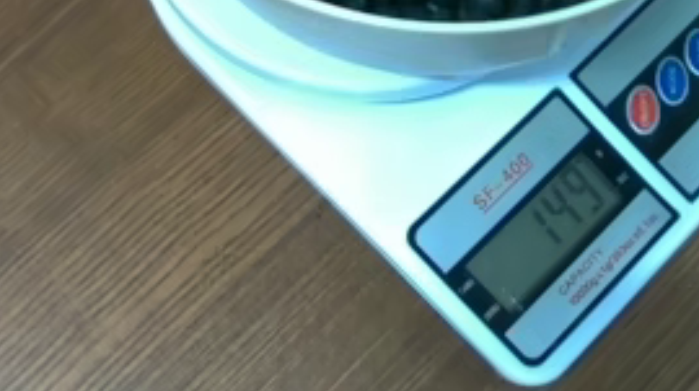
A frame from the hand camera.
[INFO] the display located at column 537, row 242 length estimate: 51 mm
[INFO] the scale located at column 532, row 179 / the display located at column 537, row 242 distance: 19 mm
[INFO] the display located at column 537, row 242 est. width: 20 mm
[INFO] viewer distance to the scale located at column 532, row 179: 256 mm
